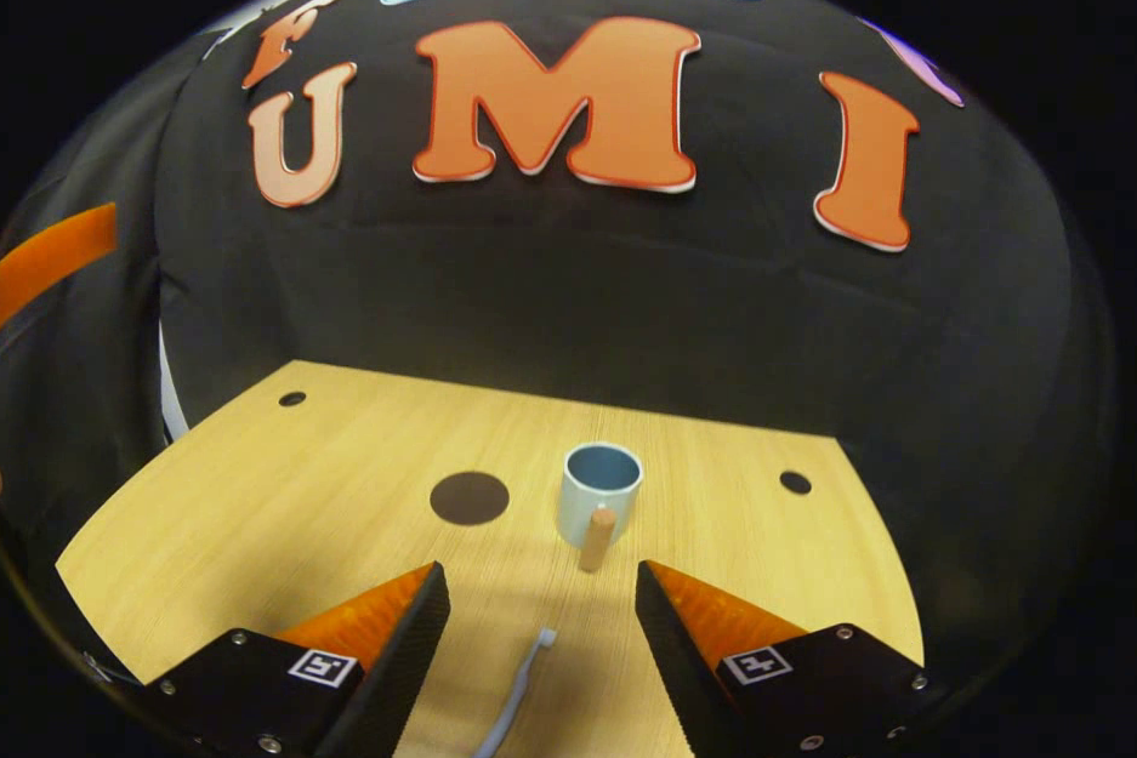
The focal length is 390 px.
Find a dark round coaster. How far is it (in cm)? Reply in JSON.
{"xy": [470, 495], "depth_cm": 43.6}
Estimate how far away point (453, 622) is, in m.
0.278
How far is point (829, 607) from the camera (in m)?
0.270
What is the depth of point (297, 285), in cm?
65.6
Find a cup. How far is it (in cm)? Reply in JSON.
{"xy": [606, 474], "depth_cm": 40.0}
